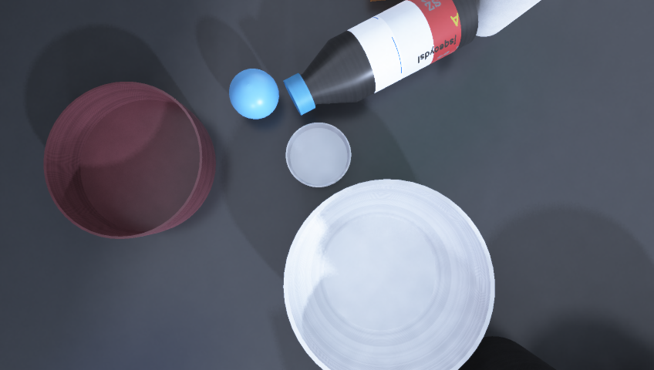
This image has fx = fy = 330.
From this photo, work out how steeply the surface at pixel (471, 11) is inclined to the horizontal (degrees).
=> about 28°
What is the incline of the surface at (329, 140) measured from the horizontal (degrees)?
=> about 0°
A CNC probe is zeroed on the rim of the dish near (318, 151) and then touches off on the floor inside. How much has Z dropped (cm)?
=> about 0.8 cm
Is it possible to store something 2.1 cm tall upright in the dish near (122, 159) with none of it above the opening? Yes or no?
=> yes
